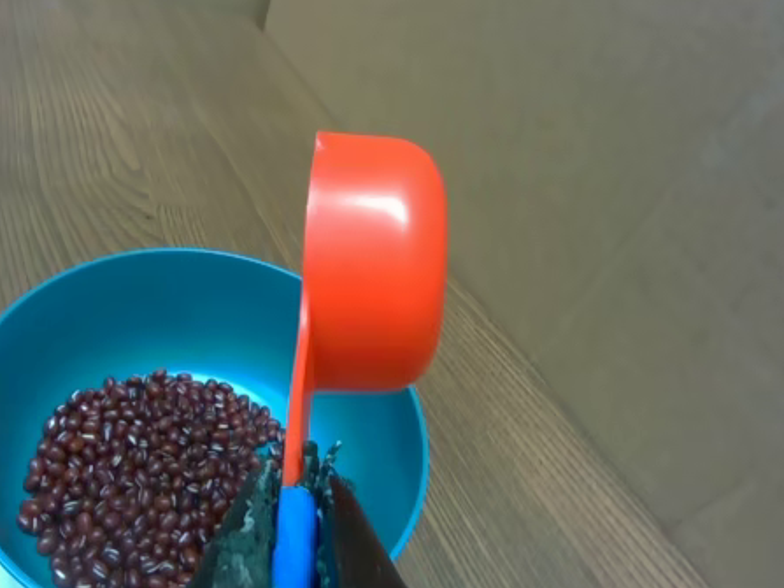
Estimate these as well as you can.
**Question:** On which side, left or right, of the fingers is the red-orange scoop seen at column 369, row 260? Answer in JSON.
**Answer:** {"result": "right"}

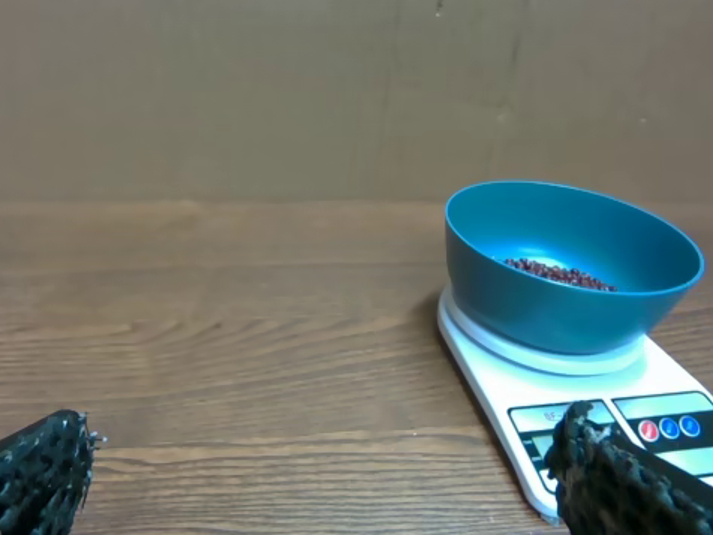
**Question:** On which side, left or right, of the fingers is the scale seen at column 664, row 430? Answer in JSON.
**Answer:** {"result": "right"}

